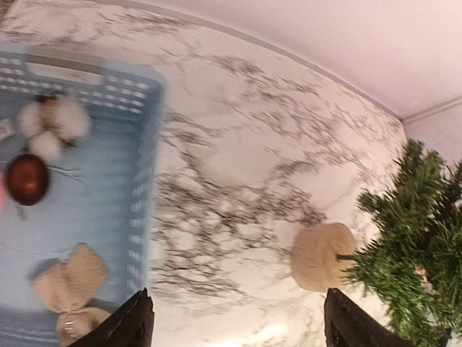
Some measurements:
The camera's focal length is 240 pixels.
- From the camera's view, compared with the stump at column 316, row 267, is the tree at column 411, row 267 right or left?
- Right
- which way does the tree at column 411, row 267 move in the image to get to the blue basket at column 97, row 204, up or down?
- Up
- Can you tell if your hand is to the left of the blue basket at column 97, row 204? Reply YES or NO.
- NO
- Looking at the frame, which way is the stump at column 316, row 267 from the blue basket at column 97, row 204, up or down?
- Down
